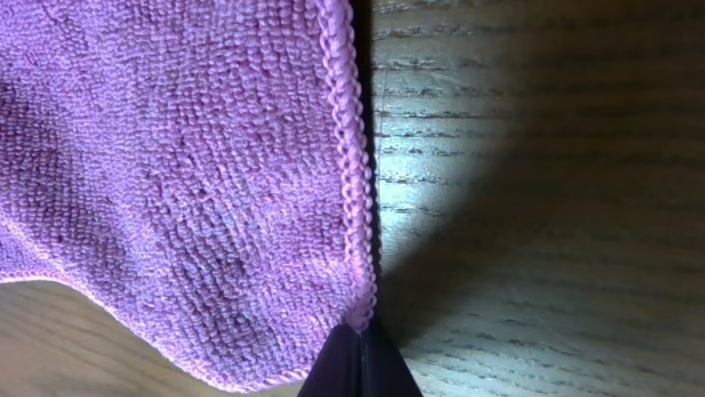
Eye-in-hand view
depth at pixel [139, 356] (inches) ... 5.9
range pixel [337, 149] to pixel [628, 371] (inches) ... 2.4
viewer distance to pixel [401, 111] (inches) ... 2.6
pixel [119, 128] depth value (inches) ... 3.6
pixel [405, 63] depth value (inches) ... 2.4
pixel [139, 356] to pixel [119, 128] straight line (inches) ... 3.8
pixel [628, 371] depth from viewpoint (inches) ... 2.8
